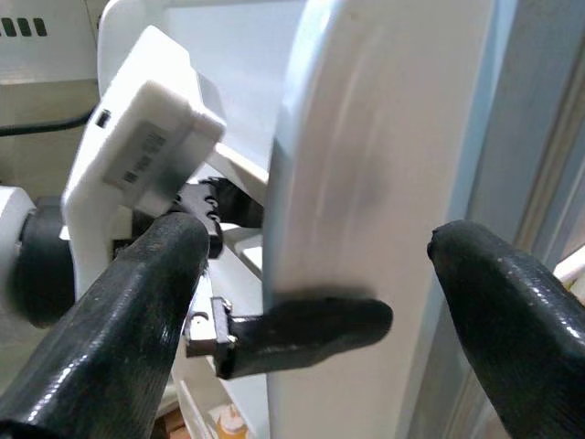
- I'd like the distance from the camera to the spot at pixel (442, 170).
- 141 millimetres
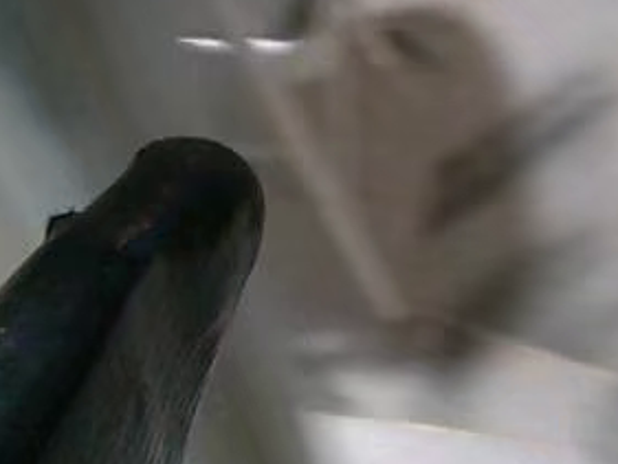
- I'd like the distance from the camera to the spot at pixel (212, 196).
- 95 millimetres
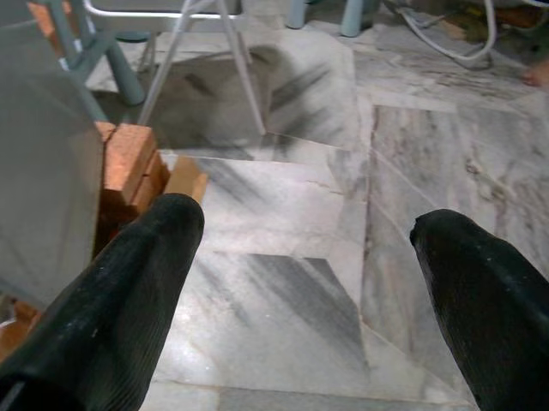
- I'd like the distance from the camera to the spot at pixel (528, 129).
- 1152 millimetres
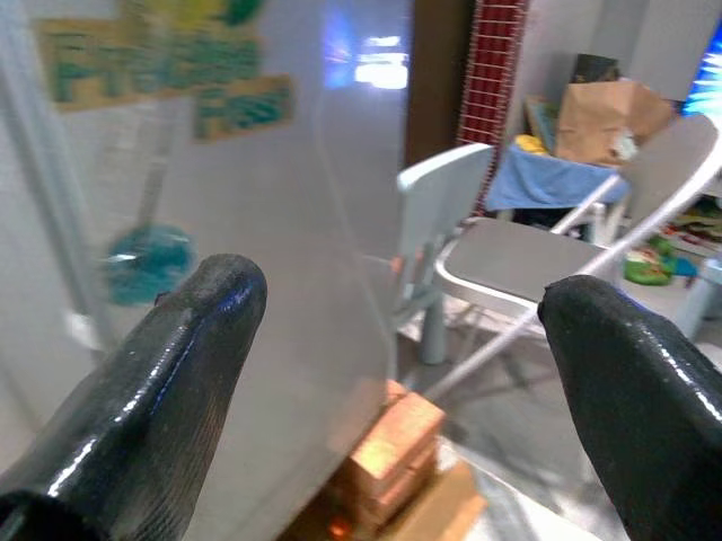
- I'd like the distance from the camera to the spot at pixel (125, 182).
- 306 millimetres
